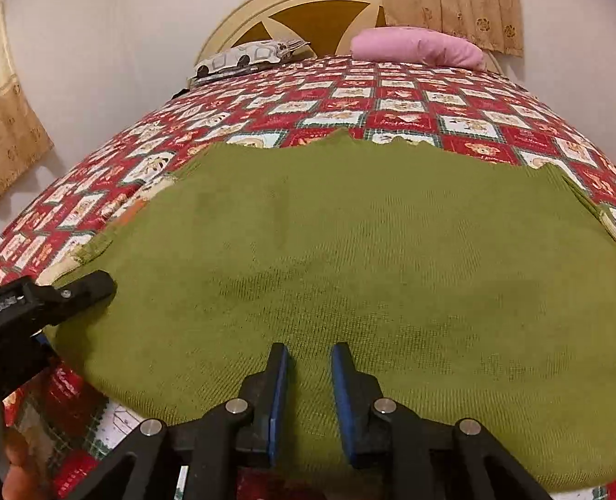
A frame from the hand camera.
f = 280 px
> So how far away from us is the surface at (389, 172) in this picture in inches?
8.3 inches
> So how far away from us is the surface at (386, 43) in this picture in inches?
32.8 inches
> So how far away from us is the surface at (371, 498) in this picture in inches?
2.6 inches
